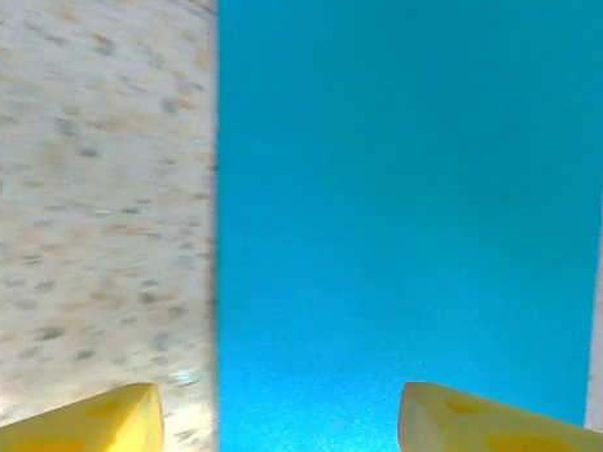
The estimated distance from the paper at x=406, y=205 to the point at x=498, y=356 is 52 millimetres.
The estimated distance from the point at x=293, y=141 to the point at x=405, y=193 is 32 millimetres.
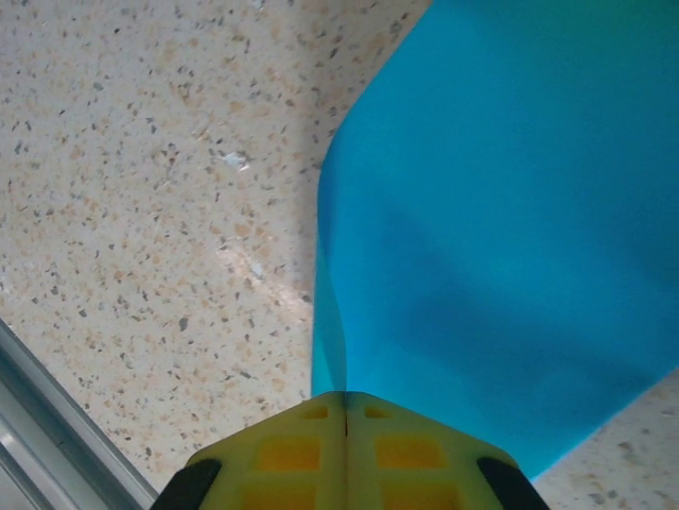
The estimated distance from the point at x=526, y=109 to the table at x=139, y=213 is 128 millimetres.
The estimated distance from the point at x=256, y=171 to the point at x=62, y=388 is 128 millimetres.
